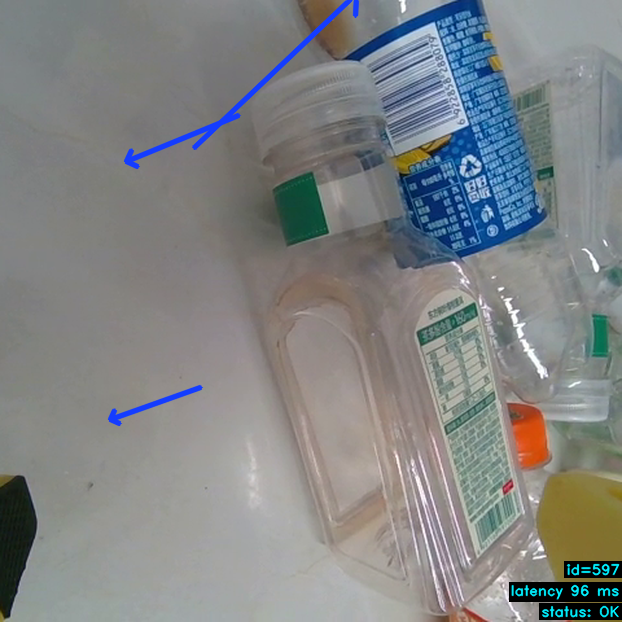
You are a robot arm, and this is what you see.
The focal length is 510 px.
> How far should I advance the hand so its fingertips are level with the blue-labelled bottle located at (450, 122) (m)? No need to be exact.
0.10
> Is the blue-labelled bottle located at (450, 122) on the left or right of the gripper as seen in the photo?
right
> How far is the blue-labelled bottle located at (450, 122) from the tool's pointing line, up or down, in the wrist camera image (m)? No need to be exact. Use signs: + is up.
+0.06
